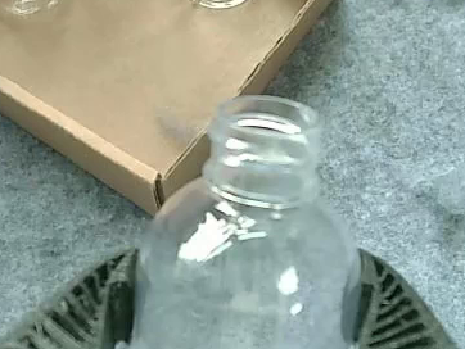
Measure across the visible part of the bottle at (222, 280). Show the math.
Actual size: about 4.3 cm
Endpoints: (138, 280), (357, 280)
Size in the image = 357 - 138 = 219 px
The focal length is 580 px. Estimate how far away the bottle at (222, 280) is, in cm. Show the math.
Distance = focal length * actual size / size in the image = 580 * 4.3 / 219 = 11.4 cm
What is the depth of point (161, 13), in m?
0.277
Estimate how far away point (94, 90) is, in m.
0.260
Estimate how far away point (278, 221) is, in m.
0.109
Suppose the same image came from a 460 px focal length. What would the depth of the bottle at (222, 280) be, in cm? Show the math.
Distance = focal length * actual size / size in the image = 460 * 4.3 / 219 = 9.0 cm
